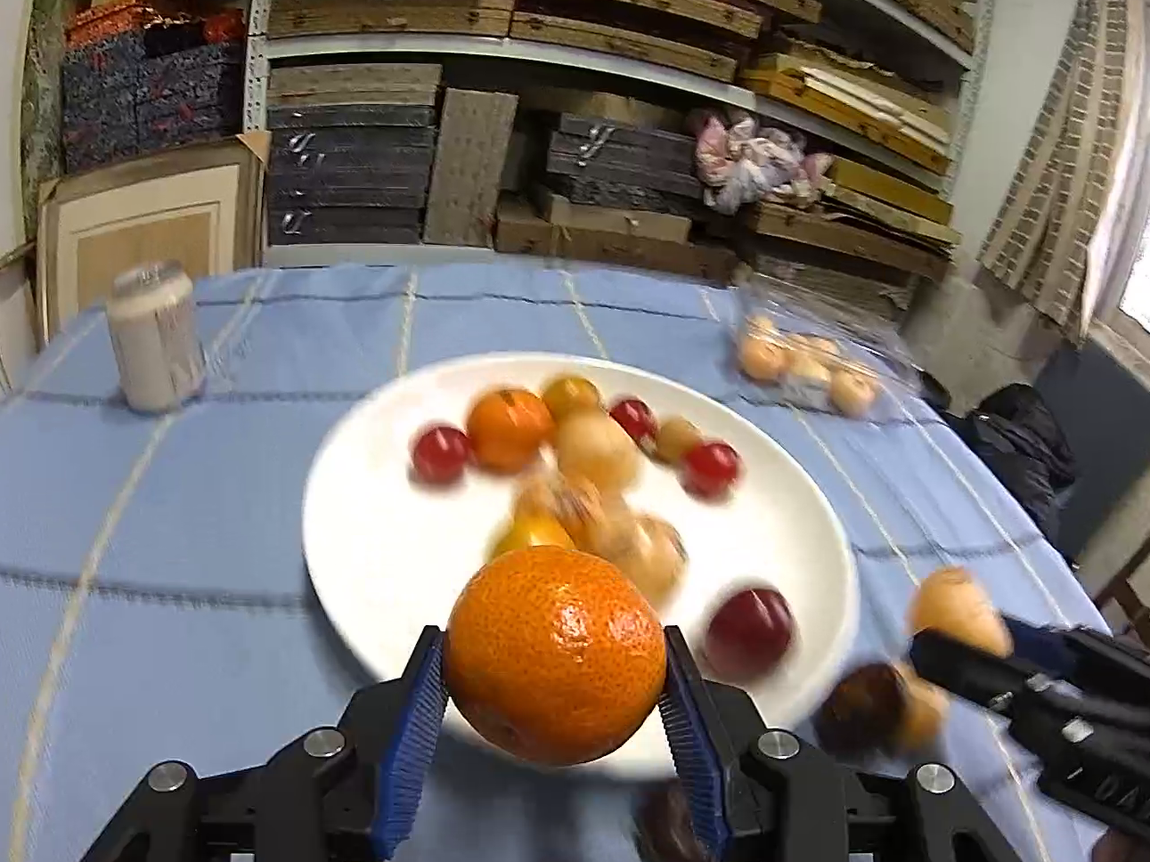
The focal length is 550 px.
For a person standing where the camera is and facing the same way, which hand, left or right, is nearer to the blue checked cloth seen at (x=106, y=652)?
Left.
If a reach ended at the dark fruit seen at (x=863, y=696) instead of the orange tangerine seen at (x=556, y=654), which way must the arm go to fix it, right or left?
Left.
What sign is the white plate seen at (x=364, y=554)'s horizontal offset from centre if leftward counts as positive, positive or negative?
Positive.
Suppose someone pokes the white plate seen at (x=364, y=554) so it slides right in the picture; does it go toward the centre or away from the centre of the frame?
Toward the centre.
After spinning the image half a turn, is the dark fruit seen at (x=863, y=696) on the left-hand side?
Yes.
